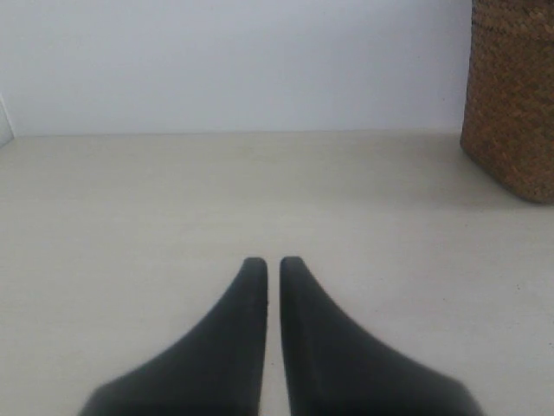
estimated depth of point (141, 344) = 13.0 inches
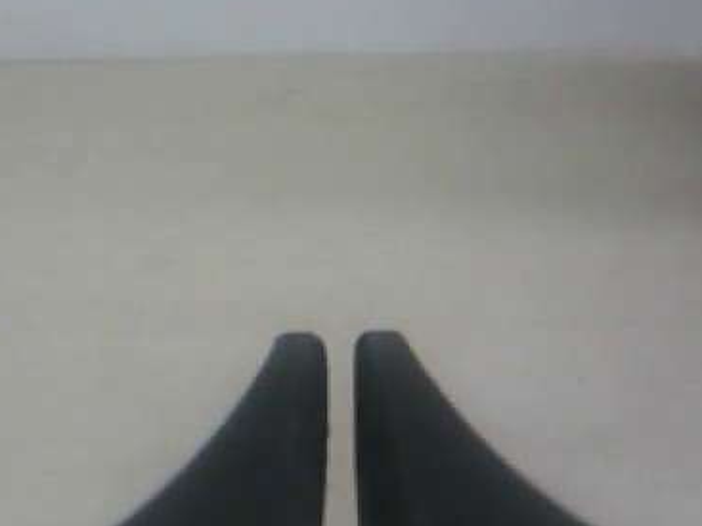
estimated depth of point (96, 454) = 14.3 inches
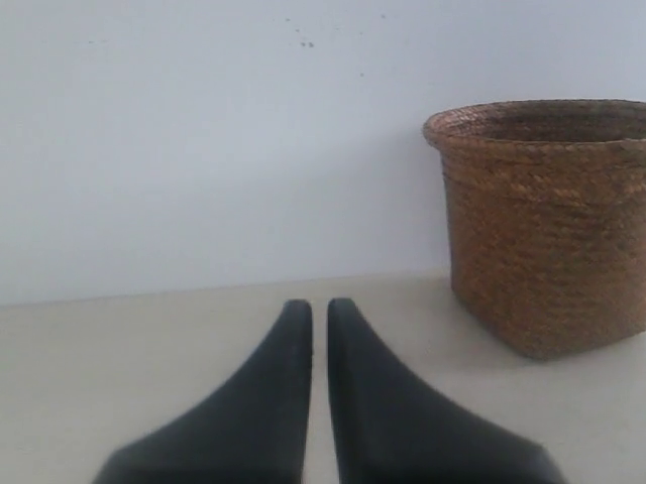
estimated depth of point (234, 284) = 26.9 inches
